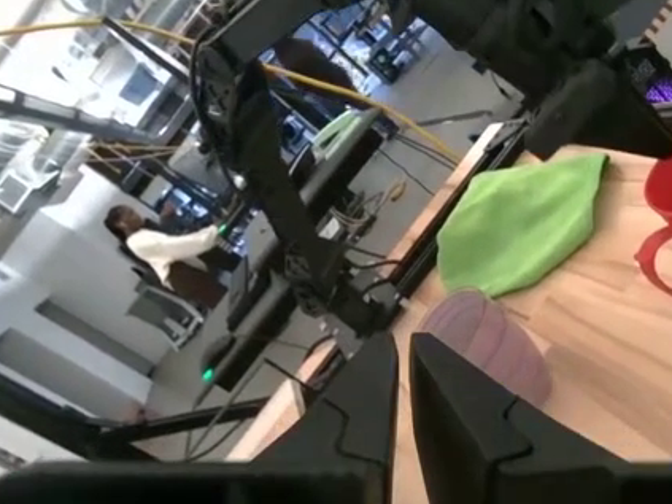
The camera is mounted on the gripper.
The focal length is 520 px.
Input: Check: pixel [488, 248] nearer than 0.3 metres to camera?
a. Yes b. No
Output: b
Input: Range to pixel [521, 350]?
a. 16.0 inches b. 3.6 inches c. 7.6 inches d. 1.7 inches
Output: a
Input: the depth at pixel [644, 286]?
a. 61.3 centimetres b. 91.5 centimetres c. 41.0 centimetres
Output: c
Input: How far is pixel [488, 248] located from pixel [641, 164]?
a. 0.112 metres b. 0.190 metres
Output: b
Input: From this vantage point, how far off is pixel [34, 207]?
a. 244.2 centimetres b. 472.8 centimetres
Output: b
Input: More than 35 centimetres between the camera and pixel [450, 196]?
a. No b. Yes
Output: b
